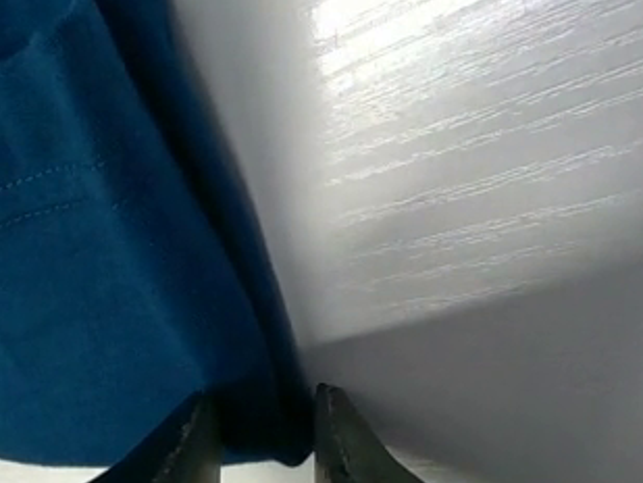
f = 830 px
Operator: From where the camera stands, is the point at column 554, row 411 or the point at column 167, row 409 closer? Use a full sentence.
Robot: From the camera's viewpoint, the closer of the point at column 554, row 411 and the point at column 167, row 409 is the point at column 554, row 411.
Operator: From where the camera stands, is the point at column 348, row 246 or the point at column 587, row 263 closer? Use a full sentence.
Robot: From the camera's viewpoint, the closer of the point at column 348, row 246 and the point at column 587, row 263 is the point at column 587, row 263.
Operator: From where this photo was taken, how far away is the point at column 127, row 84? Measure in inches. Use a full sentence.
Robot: The camera sees the point at column 127, row 84 at a depth of 5.2 inches.
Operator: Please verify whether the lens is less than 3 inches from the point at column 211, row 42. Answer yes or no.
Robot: No
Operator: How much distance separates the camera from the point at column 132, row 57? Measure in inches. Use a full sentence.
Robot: In this image, the depth of the point at column 132, row 57 is roughly 5.3 inches.
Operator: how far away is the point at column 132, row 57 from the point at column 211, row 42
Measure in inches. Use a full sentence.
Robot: The distance separating the point at column 211, row 42 and the point at column 132, row 57 is roughly 0.5 inches.
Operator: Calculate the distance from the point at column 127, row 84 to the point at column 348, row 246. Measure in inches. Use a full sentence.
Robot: The distance from the point at column 127, row 84 to the point at column 348, row 246 is 1.7 inches.
